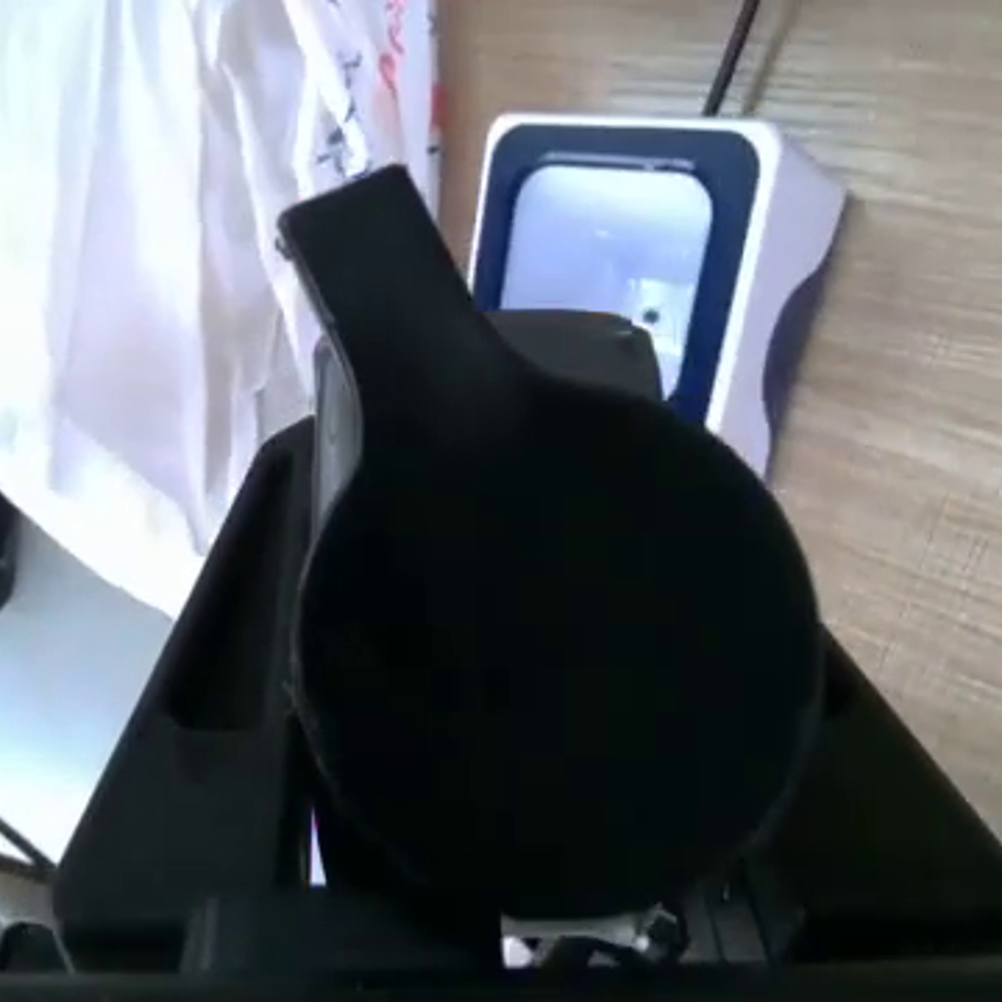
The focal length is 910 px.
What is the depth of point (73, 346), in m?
0.422
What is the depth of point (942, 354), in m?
0.262
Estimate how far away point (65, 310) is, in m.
0.417
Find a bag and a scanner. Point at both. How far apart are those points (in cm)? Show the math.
Bag: pixel (151, 251), depth ≈ 42.8 cm
Scanner: pixel (624, 224), depth ≈ 25.6 cm
Difference in the image plane ≈ 18.2 cm
Depth difference = 42.8 - 25.6 = 17.2 cm
Straight-line distance = √(difference in the image plane² + depth difference²) = √(18.2² + 17.2²) = 25.0 cm
